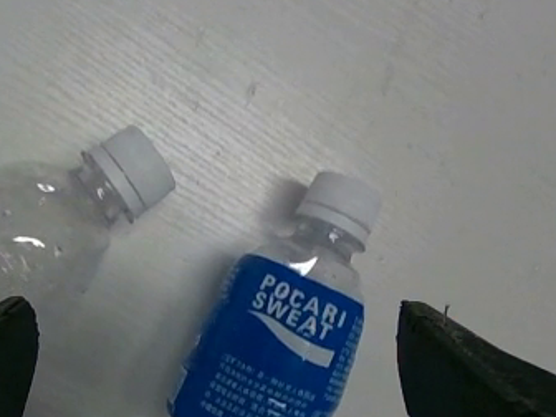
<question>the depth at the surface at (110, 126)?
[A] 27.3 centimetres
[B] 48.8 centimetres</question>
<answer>[A]</answer>
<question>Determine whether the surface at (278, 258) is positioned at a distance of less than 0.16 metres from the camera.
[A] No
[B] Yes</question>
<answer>[A]</answer>
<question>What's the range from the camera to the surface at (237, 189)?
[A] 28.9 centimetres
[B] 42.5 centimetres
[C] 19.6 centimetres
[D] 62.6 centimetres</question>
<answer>[A]</answer>
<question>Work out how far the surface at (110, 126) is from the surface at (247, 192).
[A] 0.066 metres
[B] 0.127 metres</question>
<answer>[A]</answer>
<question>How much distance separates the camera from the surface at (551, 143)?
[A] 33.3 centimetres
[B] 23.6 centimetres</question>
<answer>[A]</answer>
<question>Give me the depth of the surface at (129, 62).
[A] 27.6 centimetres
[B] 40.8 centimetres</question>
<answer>[A]</answer>
